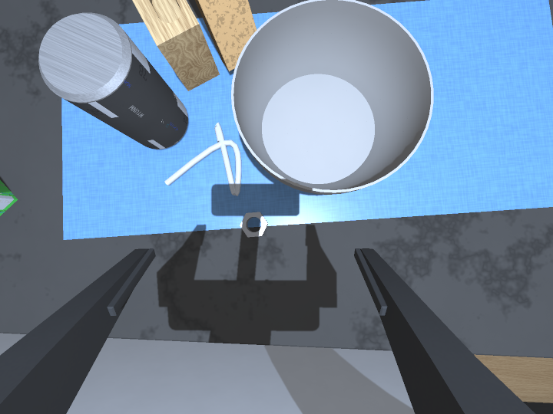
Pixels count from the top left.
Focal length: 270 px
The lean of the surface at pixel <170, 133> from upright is 0 degrees.
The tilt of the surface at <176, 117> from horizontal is 90 degrees.
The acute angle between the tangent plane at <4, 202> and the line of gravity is 0 degrees.
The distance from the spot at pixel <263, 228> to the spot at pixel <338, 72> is 7.4 in.
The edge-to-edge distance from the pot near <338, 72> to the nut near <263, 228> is 1.7 in.
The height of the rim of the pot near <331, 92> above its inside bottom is 3.1 in.
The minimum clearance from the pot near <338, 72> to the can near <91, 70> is 2.5 in.
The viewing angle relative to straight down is 4 degrees.
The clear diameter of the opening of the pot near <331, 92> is 6.2 in.
